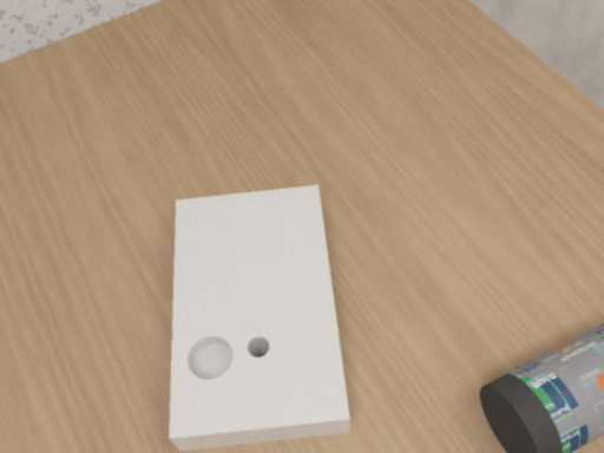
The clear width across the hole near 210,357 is 2.8 centimetres.
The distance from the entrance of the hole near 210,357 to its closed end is 1.4 centimetres.
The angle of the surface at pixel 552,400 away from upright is 87 degrees.
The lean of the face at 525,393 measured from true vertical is 71 degrees.
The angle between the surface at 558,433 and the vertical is 51 degrees.
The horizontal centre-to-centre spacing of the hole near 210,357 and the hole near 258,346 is 3.0 centimetres.
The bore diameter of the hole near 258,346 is 1.4 centimetres.
